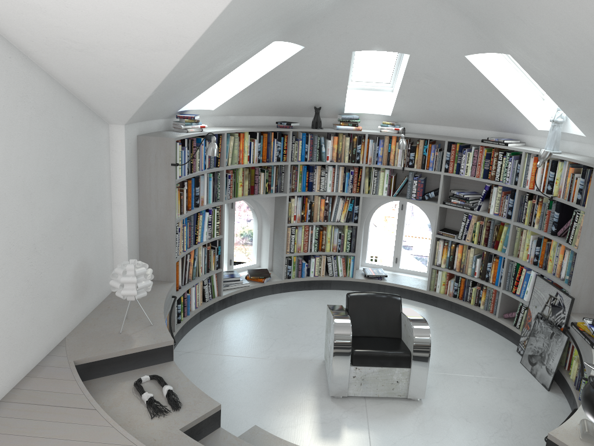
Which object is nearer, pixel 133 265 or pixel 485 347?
pixel 133 265

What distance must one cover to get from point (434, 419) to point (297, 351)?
148 cm

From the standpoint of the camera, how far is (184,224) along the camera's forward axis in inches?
199

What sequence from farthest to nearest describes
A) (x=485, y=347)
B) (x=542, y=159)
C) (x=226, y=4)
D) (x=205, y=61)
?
(x=485, y=347)
(x=542, y=159)
(x=205, y=61)
(x=226, y=4)

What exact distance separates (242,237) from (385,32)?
22.7 meters

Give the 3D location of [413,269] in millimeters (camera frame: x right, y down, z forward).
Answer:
(4702, 2499, 20685)

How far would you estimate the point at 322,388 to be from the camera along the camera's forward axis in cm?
452

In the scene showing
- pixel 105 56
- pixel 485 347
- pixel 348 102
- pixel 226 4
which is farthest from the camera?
pixel 348 102

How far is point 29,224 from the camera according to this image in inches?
126

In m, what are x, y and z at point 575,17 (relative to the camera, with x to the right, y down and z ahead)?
(1.52, -1.04, 2.81)

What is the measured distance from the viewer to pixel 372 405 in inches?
170

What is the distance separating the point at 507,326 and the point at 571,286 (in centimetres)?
111

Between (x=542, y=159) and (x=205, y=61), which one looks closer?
(x=205, y=61)

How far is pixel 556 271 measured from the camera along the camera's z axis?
16.4 ft

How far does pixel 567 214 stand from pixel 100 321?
4.34 m

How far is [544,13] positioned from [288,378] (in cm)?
349

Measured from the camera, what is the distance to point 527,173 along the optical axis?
209 inches

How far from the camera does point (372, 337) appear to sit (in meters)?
4.69

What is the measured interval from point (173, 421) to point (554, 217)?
3927mm

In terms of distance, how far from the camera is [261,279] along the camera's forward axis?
20.7 ft

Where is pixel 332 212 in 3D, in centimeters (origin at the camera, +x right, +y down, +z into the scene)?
(45, 6, 647)

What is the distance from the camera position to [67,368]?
11.1 feet
